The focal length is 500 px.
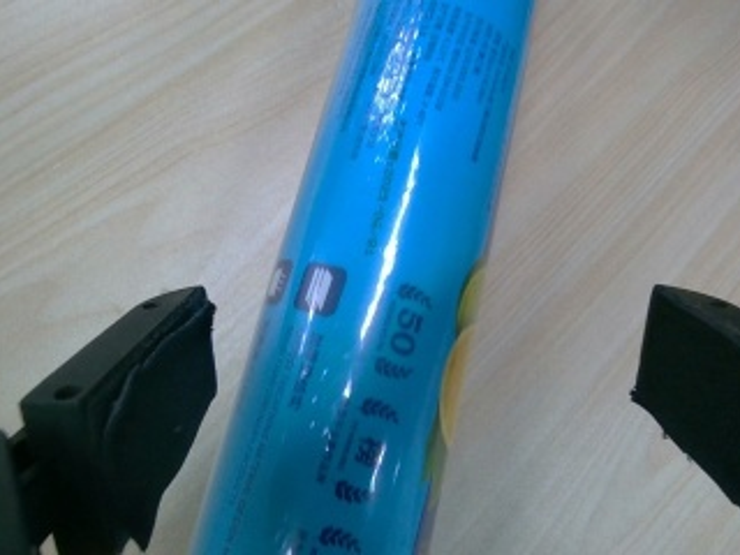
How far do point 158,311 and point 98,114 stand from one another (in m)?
0.12

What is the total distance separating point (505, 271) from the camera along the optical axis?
18.6 centimetres

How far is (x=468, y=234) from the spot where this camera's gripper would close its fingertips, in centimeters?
2.3

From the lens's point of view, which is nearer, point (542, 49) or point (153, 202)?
point (153, 202)

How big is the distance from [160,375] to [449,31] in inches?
4.17

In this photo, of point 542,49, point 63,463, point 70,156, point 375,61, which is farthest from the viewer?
point 542,49

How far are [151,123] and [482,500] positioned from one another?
6.69 inches

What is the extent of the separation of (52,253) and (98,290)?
18 mm

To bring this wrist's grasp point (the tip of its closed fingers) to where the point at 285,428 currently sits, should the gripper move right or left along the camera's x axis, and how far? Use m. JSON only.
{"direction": "left", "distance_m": 0.029}

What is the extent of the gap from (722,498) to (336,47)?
0.734 feet

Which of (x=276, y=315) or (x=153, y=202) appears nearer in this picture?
(x=276, y=315)

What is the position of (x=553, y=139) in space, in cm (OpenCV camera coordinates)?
(7.4, -5.6, 20.1)

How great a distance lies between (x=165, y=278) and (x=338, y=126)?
0.258 ft

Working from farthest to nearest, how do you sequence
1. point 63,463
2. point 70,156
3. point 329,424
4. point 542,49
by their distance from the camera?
point 542,49 → point 70,156 → point 329,424 → point 63,463

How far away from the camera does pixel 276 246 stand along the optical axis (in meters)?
0.17

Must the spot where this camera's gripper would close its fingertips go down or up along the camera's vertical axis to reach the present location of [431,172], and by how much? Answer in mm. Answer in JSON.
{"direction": "up", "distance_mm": 32}

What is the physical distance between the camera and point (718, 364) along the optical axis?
0.245 ft

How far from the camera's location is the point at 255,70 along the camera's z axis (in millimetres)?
182

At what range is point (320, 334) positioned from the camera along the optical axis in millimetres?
109

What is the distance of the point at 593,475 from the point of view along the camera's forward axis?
0.18 meters

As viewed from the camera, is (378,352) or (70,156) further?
(70,156)

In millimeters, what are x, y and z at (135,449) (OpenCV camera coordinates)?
(-32, 24, 69)

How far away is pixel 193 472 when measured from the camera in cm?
15.2

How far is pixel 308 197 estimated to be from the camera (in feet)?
0.41

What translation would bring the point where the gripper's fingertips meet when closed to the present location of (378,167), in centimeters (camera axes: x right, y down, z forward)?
(-0.9, -3.3, 0.4)

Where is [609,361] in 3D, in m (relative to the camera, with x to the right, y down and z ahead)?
(0.090, 0.032, 0.187)

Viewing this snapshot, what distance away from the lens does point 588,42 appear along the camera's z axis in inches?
8.44
